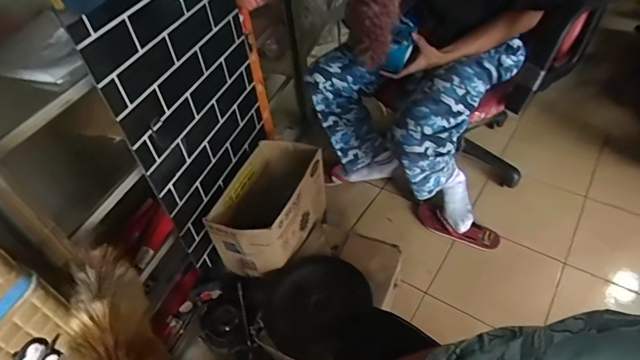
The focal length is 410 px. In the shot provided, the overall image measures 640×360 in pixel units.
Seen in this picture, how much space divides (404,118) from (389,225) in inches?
20.37

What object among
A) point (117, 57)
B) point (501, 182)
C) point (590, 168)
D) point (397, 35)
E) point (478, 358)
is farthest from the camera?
point (501, 182)

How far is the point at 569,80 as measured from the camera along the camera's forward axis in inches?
81.19

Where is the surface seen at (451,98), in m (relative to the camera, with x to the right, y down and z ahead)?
(0.335, -0.208, 1.038)

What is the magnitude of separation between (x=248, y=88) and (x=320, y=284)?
23.85 inches

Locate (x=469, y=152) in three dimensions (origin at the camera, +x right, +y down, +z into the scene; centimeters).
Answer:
(53.6, -10.0, 146.0)

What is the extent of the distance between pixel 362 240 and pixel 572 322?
0.900m

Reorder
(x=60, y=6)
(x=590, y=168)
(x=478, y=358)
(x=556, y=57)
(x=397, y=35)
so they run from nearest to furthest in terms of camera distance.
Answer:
(x=478, y=358)
(x=60, y=6)
(x=397, y=35)
(x=556, y=57)
(x=590, y=168)

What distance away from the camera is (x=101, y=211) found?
0.785 meters

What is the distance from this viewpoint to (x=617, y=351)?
0.701ft

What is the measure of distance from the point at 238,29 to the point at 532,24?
0.847 metres

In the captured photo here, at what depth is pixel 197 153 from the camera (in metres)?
1.008

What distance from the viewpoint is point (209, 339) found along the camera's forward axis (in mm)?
1038

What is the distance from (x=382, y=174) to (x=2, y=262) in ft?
3.963

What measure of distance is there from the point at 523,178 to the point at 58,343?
56.21 inches

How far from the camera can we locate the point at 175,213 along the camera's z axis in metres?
0.957

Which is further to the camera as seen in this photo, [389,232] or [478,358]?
[389,232]

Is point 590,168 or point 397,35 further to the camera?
point 590,168

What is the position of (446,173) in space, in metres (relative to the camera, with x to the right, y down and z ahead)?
(0.368, -0.019, 1.185)

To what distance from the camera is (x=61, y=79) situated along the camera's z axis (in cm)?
66.7

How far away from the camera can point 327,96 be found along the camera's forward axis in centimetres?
124.6

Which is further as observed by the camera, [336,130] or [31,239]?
[336,130]

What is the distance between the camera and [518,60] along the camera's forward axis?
1.128 meters
